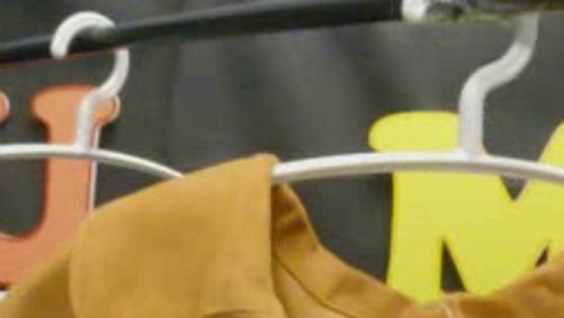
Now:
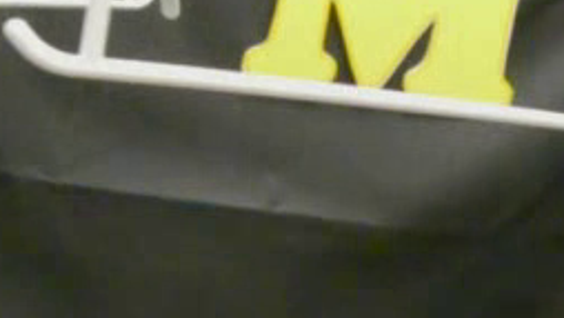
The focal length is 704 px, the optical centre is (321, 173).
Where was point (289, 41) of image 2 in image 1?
[412, 278]
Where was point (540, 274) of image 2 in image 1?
out of view
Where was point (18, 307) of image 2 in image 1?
out of view
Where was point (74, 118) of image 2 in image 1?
out of view
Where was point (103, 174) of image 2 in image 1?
out of view
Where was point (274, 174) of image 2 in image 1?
out of view
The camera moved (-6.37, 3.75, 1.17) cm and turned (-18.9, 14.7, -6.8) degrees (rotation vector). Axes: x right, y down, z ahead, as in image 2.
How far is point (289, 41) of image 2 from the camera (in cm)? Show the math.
In image 1: (412, 278)
Lens distortion: too large to triangulate
Depth ~ 73.5 cm
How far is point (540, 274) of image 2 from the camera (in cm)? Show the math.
In image 1: out of view, so can't triangulate
Depth ~ 86.4 cm
